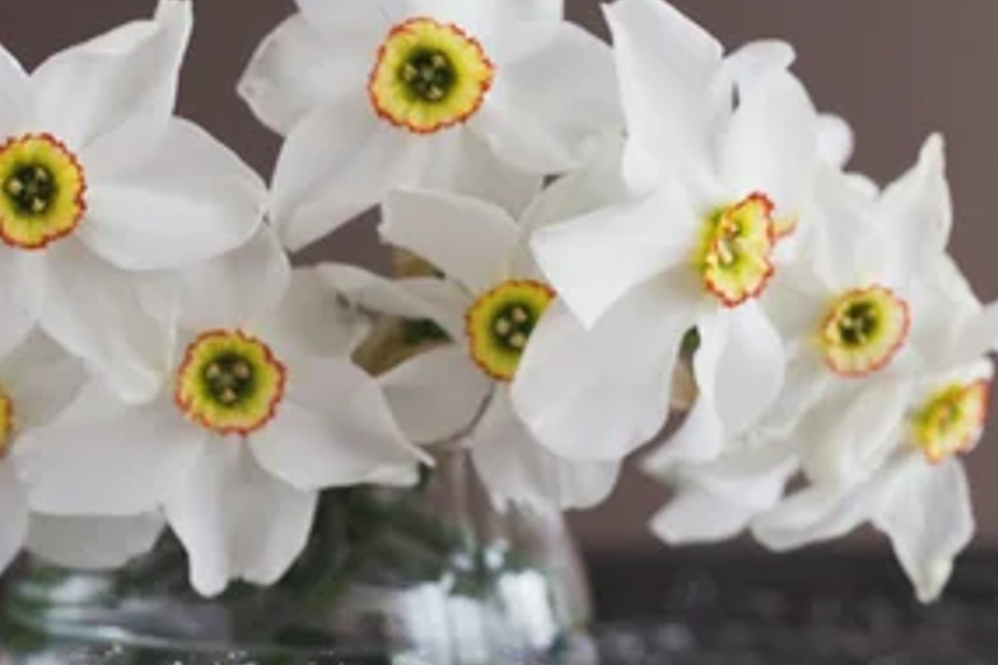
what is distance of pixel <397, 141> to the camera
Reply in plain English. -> 23.9 in or so.
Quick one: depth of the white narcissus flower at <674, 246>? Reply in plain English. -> Roughly 23.6 in.
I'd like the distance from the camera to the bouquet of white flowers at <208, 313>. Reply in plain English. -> Somewhere near 24.2 in.
